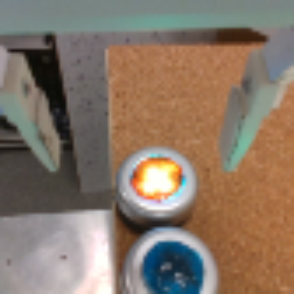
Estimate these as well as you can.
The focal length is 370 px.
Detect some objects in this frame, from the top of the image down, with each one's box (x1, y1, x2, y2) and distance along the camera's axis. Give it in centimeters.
metal plate: [56, 32, 217, 192]; 115.5 cm
silver metal can: [116, 147, 200, 228]; 28.3 cm
metal plate: [0, 210, 116, 294]; 72.9 cm
silver metal can: [119, 228, 217, 294]; 24.7 cm

